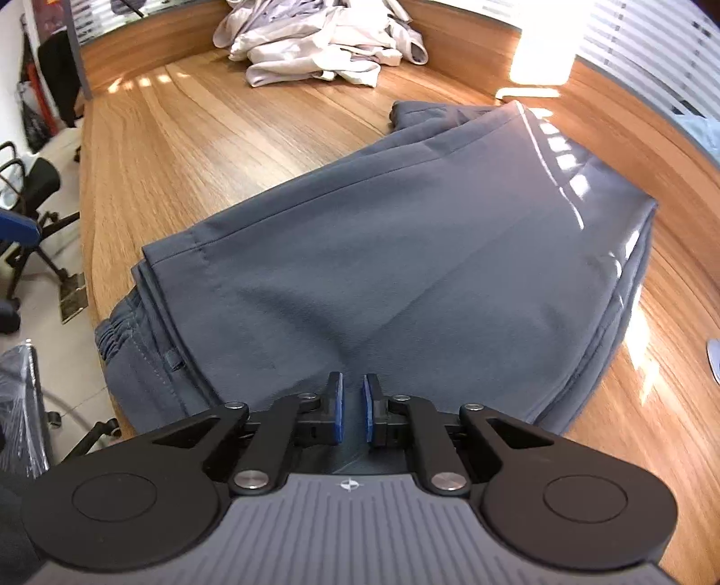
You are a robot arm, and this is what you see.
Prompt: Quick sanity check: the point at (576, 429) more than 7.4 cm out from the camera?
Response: Yes

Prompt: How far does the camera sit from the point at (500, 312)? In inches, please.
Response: 7.2 in

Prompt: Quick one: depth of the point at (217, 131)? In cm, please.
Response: 32.5 cm

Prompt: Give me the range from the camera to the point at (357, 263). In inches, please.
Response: 7.7 in

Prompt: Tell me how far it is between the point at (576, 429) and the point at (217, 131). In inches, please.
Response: 17.1 in

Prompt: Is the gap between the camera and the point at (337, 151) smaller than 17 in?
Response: Yes

